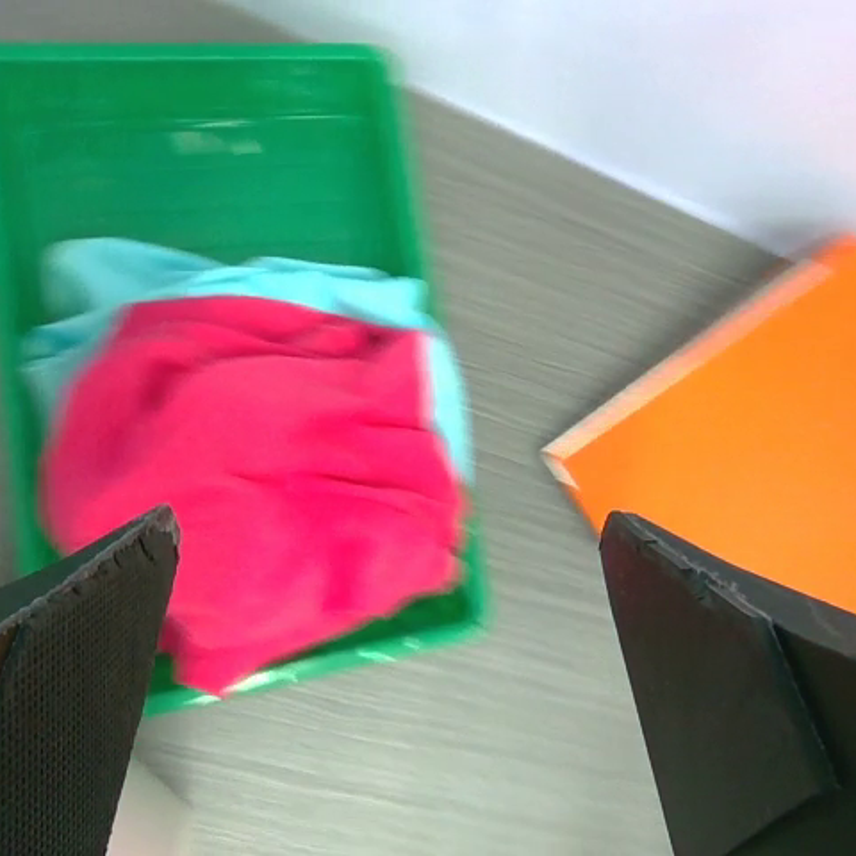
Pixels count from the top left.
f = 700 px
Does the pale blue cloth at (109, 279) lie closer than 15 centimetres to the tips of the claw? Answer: No
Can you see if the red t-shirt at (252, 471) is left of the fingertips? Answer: Yes
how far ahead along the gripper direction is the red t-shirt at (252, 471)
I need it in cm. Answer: 11.1 centimetres.
